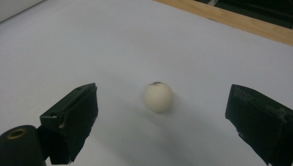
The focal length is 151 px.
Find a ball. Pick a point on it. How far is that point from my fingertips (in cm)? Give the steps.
Where the fingertips would meet: at (157, 91), depth ≈ 11.2 cm
Ball: at (157, 97), depth ≈ 18.8 cm
Ahead = object depth - fingertip depth = 18.8 - 11.2 = 7.6 cm
Right of the fingertips ≈ 0.6 cm
Down from the fingertips ≈ 1.1 cm
Straight-line distance = √(ahead² + right² + down²) = √(7.6² + 0.6² + 1.1²) = 7.7 cm
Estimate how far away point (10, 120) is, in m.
0.20
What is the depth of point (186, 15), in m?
0.35
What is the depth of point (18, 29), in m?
0.31
